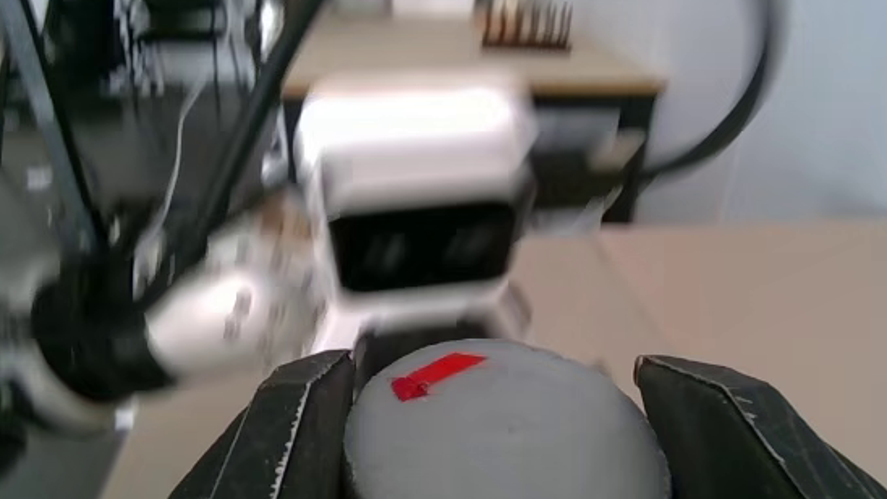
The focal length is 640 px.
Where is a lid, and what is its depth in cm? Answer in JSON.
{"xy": [502, 470], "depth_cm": 8.8}
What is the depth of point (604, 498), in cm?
8.4
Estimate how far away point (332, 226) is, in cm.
13.4
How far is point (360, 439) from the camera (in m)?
0.092
